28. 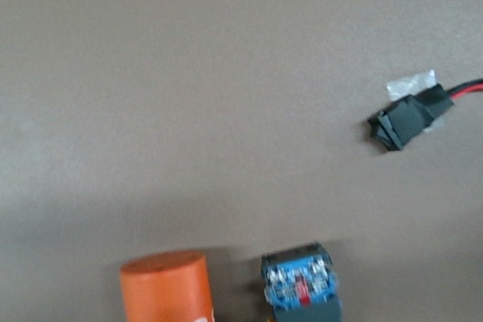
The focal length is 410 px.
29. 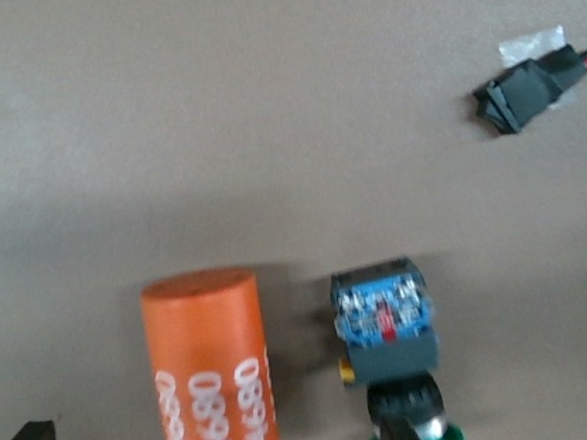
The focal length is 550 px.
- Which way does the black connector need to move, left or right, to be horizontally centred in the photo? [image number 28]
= left
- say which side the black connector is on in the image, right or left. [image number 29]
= right
